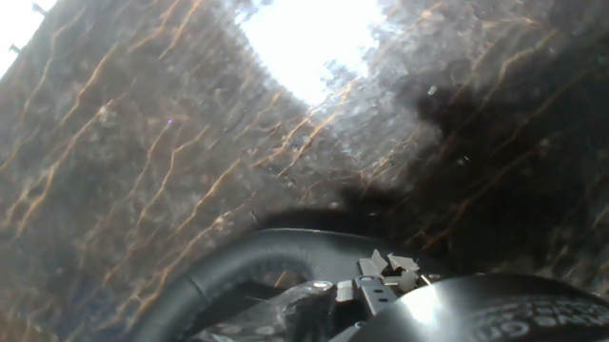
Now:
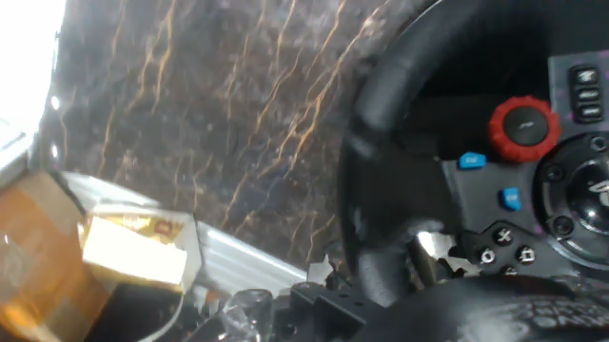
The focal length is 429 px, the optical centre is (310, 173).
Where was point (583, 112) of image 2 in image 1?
out of view
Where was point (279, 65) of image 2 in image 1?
[137, 233]
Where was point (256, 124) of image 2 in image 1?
[104, 279]
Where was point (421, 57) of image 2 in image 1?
[211, 276]
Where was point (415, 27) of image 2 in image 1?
[216, 249]
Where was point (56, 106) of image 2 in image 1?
out of view
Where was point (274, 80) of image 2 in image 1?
[129, 244]
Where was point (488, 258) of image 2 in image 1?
out of view
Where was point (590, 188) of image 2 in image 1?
out of view
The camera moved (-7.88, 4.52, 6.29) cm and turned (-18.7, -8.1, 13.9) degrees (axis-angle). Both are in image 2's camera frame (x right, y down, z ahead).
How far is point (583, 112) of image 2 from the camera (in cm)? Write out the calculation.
In image 1: out of view, so can't triangulate
Depth by eye ≈ 23.3 cm
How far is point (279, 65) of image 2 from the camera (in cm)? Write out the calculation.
In image 1: (137, 233)
Lens distortion: small
Without the rotation = (137, 233) rotated by (18.7, 8.1, -13.9) degrees = (206, 124)
Disparity in x = 206 − 279 = -73 px
Pixels from centre = 206 − 310 = -104 px
Depth = (focal length × move right − pixels from centre × move ahead) ÷ disparity = (429 × (-7.88) − (-104) × 6.29) ÷ (-73) = (-3380.52 − (-654.16)) ÷ (-73) = -2726.36 ÷ (-73) = 37.3 cm
